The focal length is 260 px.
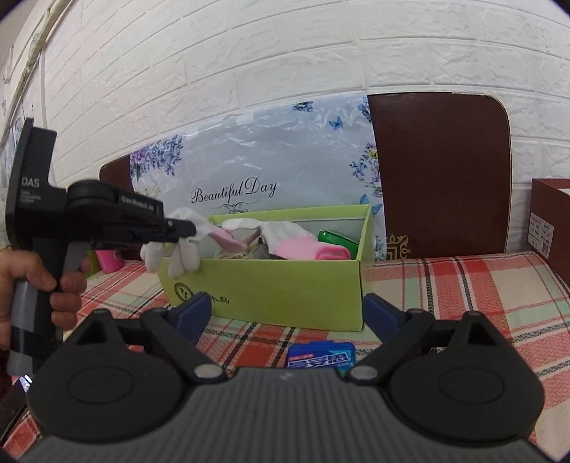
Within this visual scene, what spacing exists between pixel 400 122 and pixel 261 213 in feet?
0.830

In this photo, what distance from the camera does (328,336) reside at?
0.864ft

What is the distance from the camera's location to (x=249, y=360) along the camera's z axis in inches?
9.81

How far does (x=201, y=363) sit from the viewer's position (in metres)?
0.059

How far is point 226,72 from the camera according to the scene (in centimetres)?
38.7

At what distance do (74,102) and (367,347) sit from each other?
915 mm

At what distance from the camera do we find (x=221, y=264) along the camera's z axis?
280 mm

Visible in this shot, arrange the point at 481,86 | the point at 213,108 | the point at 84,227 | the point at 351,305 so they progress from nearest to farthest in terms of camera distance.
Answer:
the point at 84,227, the point at 351,305, the point at 481,86, the point at 213,108

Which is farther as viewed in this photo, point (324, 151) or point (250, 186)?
point (250, 186)

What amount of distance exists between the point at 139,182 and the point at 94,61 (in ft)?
1.330

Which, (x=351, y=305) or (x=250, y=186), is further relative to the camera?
(x=250, y=186)

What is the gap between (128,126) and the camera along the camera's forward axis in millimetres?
491

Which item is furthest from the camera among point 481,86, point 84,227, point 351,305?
point 481,86

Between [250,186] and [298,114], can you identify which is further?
[250,186]

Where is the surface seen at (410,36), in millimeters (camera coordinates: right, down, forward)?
(182, -283, 277)

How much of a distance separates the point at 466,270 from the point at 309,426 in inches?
13.80

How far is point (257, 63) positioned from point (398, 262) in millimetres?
382

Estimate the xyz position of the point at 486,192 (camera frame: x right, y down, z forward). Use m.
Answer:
(0.292, -0.055, 0.302)

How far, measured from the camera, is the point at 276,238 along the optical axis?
29.4 centimetres

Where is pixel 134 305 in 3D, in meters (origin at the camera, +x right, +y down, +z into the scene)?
(-0.254, 0.126, 0.381)

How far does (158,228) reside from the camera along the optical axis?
214 mm

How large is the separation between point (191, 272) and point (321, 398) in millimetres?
286

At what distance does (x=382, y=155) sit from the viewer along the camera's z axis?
1.121 ft
